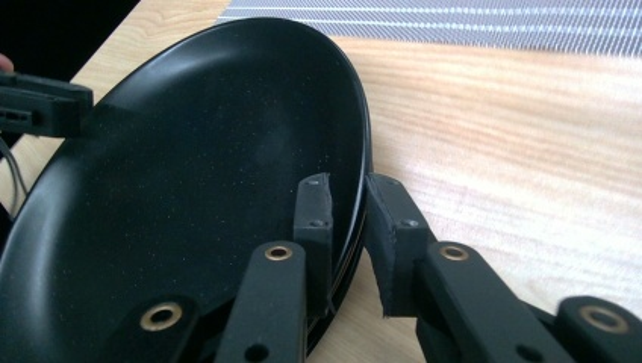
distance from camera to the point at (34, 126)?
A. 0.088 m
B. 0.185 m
B
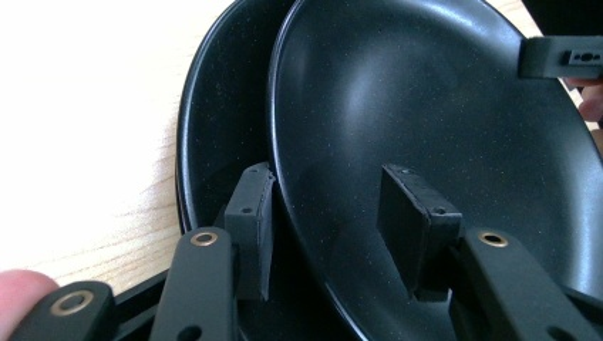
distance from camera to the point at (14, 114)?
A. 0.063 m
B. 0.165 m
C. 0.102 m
C
